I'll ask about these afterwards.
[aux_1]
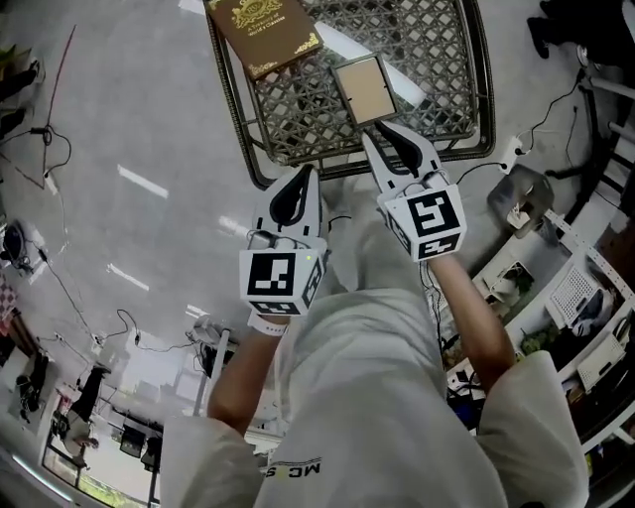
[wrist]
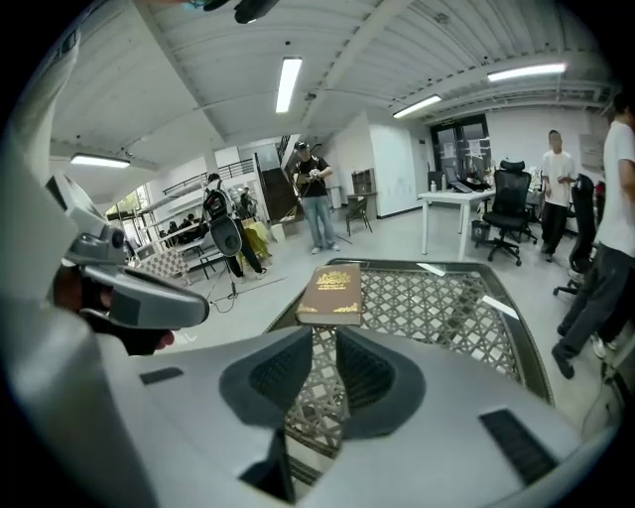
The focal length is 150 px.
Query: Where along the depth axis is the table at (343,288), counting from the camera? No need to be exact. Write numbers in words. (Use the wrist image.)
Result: Thirty-nine centimetres
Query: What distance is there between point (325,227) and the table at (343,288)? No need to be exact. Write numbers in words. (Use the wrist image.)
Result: Two hundred one centimetres
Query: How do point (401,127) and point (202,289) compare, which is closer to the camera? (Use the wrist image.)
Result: Point (202,289)
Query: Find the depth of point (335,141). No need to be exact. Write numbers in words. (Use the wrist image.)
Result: Four hundred eighteen centimetres
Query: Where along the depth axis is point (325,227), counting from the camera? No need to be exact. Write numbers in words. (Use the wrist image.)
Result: Two hundred thirty-four centimetres
